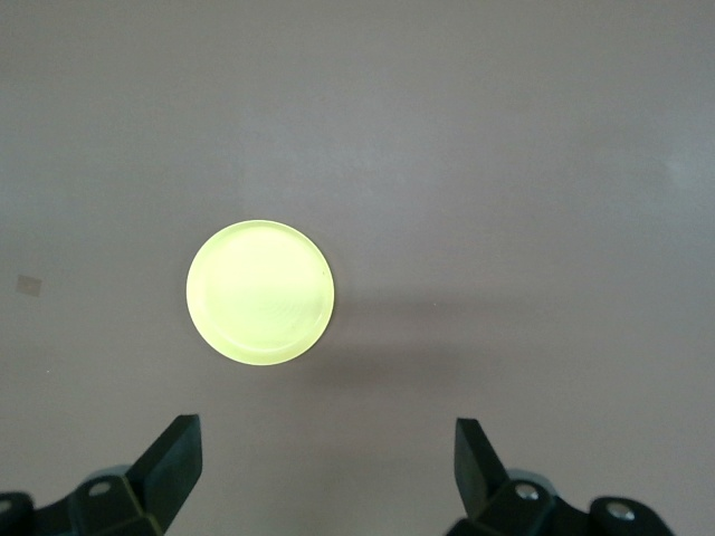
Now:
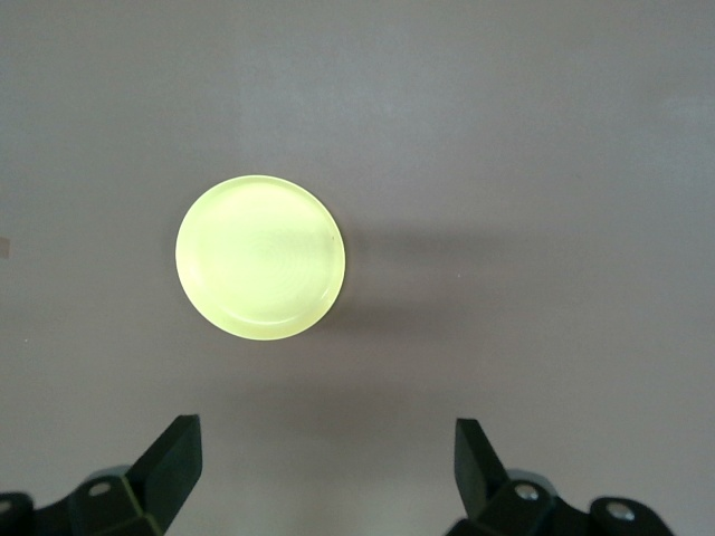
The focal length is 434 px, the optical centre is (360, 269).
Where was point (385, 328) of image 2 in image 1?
[372, 354]
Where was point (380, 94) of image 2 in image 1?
[361, 152]
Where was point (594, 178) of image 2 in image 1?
[546, 217]
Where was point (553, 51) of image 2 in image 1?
[502, 115]
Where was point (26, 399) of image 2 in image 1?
[42, 427]
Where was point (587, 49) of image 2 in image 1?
[530, 113]
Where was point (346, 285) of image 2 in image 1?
[336, 315]
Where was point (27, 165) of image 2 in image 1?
[62, 216]
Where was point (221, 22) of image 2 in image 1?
[230, 98]
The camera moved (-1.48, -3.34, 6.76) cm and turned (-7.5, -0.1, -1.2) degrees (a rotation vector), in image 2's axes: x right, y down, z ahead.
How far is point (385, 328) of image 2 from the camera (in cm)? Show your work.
Same point in image 1: (372, 354)
Lens distortion: small
With the camera's turn undone = (372, 354) rotated by (7.5, 0.1, 1.2) degrees = (371, 296)
Parallax in y = 296 - 328 = -32 px
Pixels from centre = 296 - 269 = 27 px
Depth = (focal length * move down - pixels from centre * move ahead) / parallax = (434 * (-3.34) - 27 * 6.76) / (-32) = (-1449.56 - 182.52) / (-32) = -1632.08 / (-32) = 51.0 cm
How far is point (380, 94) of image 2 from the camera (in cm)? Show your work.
Same point in image 1: (361, 152)
Lens distortion: small
With the camera's turn undone = (361, 152) rotated by (7.5, 0.1, 1.2) degrees = (365, 89)
Parallax in x = 365 - 380 = -15 px
Pixels from centre = 365 - 360 = 5 px
Depth = (focal length * move right - pixels from centre * move ahead) / parallax = (434 * (-1.48) - 5 * 6.76) / (-15) = (-642.32 - 33.8) / (-15) = -676.12 / (-15) = 45.1 cm
